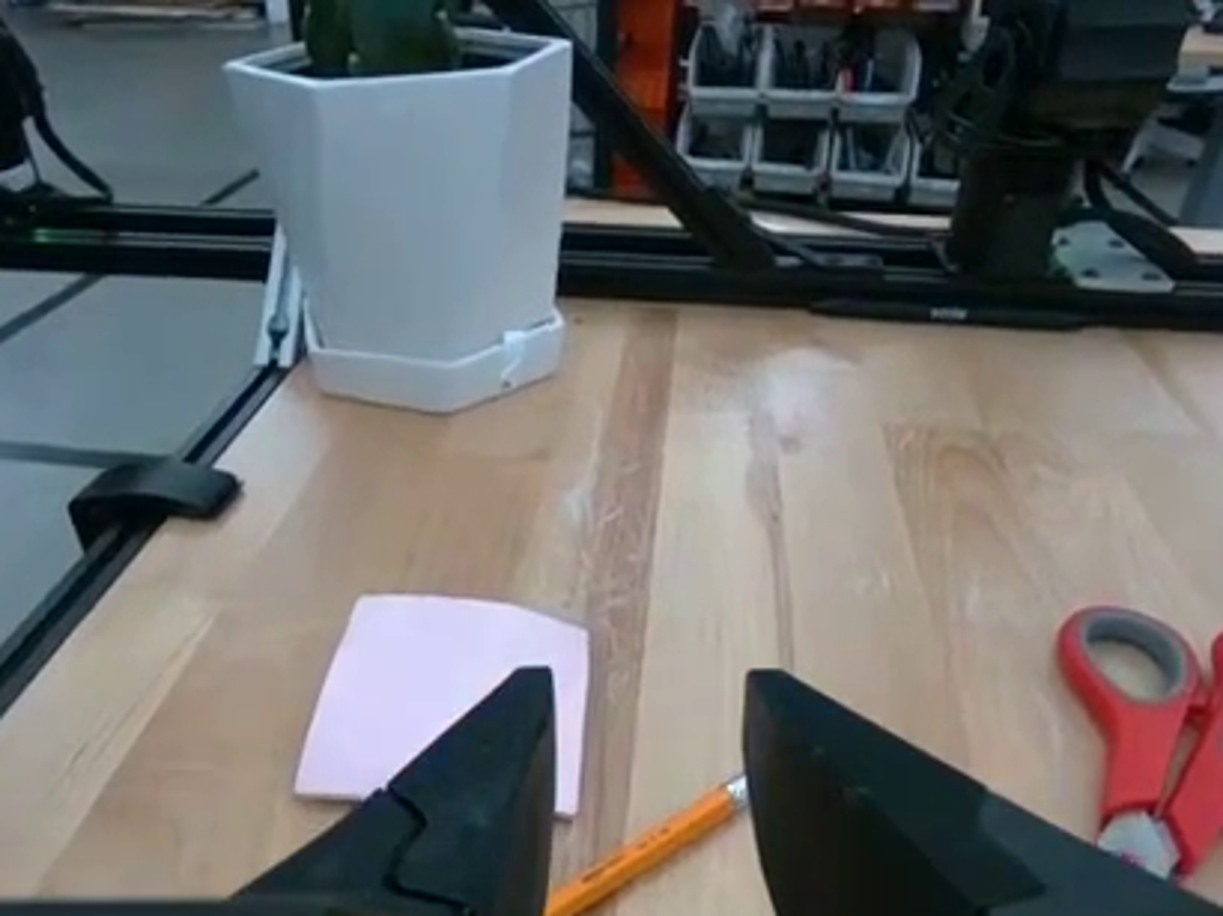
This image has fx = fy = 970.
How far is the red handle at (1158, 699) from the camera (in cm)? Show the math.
Physical size ≈ 3.3 cm
Opposite edges: (1089, 718), (1196, 689)
Size in pixels = √((1196 − 1089)² + (718 − 689)²) = 111 px
Distance from the camera = focal length × physical size / size in pixels = 970 × 3.3 / 111 = 28.8 cm
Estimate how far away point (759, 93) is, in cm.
188.4
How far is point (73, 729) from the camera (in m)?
0.275
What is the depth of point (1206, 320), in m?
0.501
